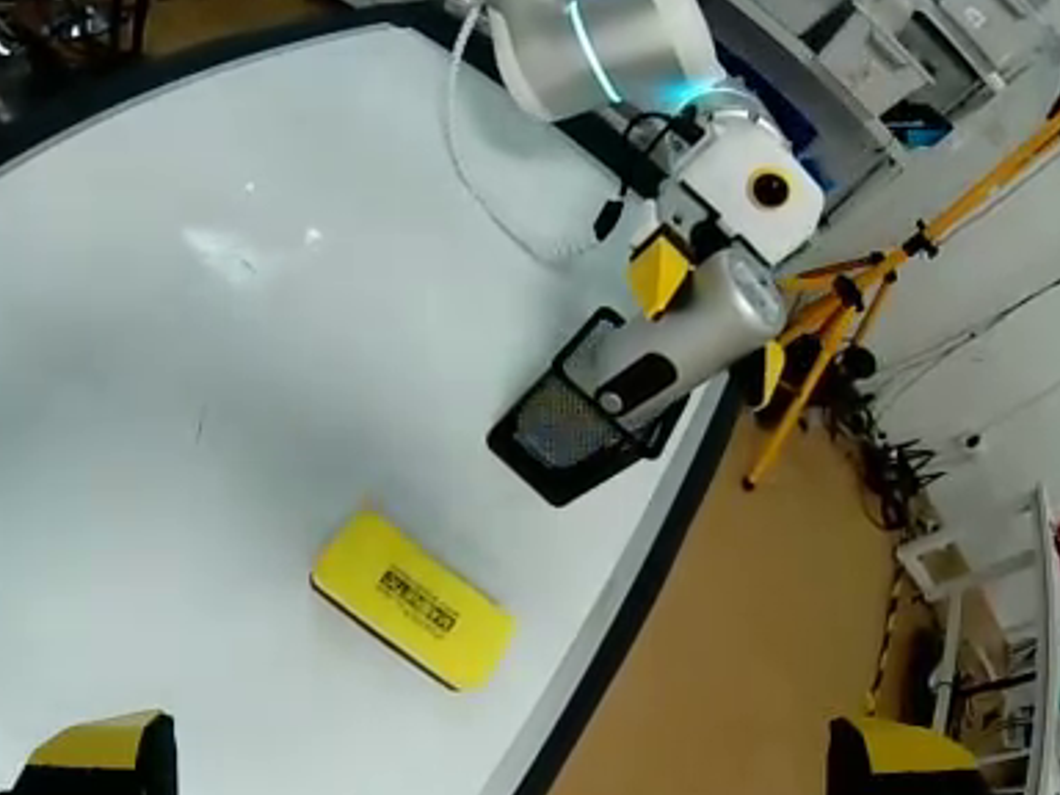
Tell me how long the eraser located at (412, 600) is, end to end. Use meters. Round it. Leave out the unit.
0.11
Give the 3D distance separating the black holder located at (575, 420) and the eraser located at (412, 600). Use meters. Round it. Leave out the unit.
0.13
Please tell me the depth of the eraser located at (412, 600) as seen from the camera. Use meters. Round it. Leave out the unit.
0.30
